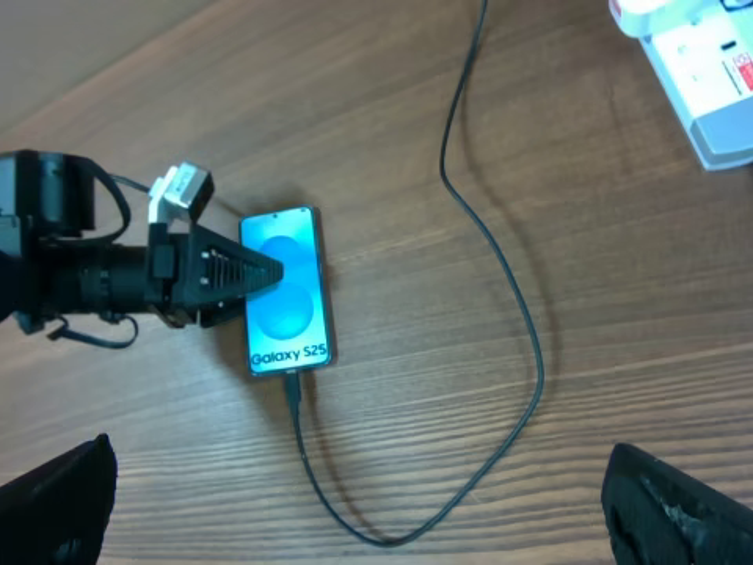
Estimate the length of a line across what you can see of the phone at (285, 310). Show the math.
Real span ≈ 14.5 cm
Opposite edges: (274, 212), (292, 371)
Span in the image = √((292 − 274)² + (371 − 212)²) = 160 px
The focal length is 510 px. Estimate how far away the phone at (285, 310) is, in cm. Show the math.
Depth = focal length × real span / span in the image = 510 × 14.5 / 160 = 46.2 cm
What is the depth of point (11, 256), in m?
0.33
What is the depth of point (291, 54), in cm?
53.0
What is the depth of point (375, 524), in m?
0.37
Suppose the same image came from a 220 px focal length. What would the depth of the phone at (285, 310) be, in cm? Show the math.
Depth = focal length × real span / span in the image = 220 × 14.5 / 160 = 19.9 cm
